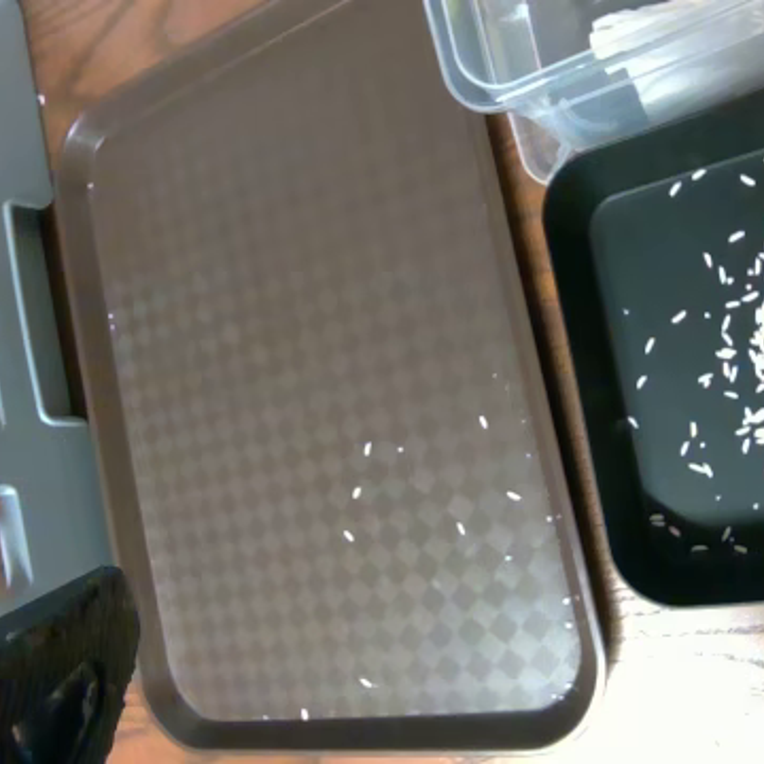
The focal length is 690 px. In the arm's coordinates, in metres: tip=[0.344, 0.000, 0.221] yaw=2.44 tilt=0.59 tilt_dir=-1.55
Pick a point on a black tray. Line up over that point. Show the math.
Black tray: pixel (627, 242)
Where the gripper would land: (681, 462)
Gap right in the picture ~ -0.024 m
Gap up in the picture ~ 0.099 m
Picture right, in the arm's axes = (cos(yaw), sin(yaw)) = (cos(2.44), sin(2.44)) = (-0.764, 0.645)
Picture up, in the arm's axes = (-sin(yaw), cos(yaw)) = (-0.645, -0.764)
Move = gap right * picture right + gap up * picture up = -0.024 * (-0.764, 0.645) + 0.099 * (-0.645, -0.764) = (-0.046, -0.091) m
Goal = tip + move = (0.344, 0.000) + (-0.046, -0.091) = (0.298, -0.091) m
Distance to move = sqrt((-0.046)**2 + (-0.091)**2) = 0.102 m
Lined up to begin with (within 0.02 m)? 0.102 >= 0.02, so no
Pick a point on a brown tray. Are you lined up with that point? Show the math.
Brown tray: pixel (349, 550)
Where the gripper would land: (681, 462)
Gap right in the picture ~ -0.173 m
Gap up in the picture ~ -0.059 m
Picture right, in the arm's axes = (cos(yaw), sin(yaw)) = (cos(2.44), sin(2.44)) = (-0.764, 0.645)
Picture up, in the arm's axes = (-sin(yaw), cos(yaw)) = (-0.645, -0.764)
Move = gap right * picture right + gap up * picture up = -0.173 * (-0.764, 0.645) + (-0.059) * (-0.645, -0.764) = (0.170, -0.067) m
Goal = tip + move = (0.344, 0.000) + (0.170, -0.067) = (0.514, -0.067) m
Distance to move = sqrt(0.170**2 + (-0.067)**2) = 0.183 m
Lined up (within 0.02 m)? 0.183 >= 0.02, so no
